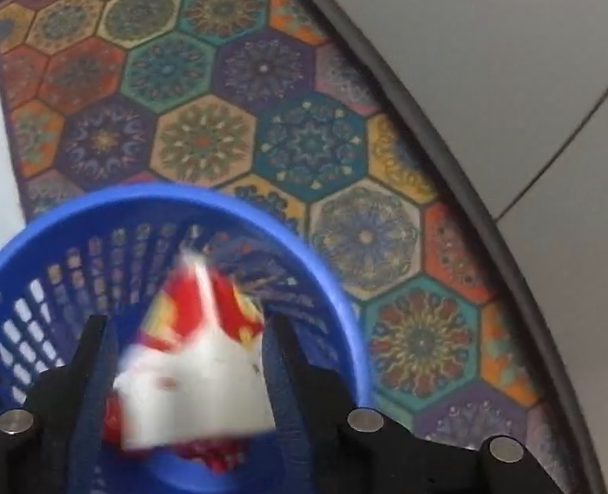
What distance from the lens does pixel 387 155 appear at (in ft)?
1.864

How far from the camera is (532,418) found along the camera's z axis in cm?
48.1

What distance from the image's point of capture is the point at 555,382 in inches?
17.61

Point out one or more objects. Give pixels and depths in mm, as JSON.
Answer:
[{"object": "hexagon-patterned rug", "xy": [228, 80], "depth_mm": 598}]

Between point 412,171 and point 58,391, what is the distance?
52.8 cm

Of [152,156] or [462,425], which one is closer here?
[462,425]

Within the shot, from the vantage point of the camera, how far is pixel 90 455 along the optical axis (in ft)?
0.253

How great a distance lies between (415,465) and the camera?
2.78 inches

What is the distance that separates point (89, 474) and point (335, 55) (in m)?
0.617

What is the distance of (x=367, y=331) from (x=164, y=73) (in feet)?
1.379

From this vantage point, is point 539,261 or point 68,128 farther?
point 68,128

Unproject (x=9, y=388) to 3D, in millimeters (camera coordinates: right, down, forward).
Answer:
(-198, 105, 281)

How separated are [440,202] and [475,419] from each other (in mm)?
246

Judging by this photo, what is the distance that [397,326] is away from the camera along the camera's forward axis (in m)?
0.513

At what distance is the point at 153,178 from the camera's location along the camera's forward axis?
21.94 inches

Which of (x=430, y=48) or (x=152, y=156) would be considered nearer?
(x=430, y=48)

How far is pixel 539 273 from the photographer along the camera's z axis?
408mm

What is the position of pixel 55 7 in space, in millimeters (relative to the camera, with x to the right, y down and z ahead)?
(-392, -398, 646)
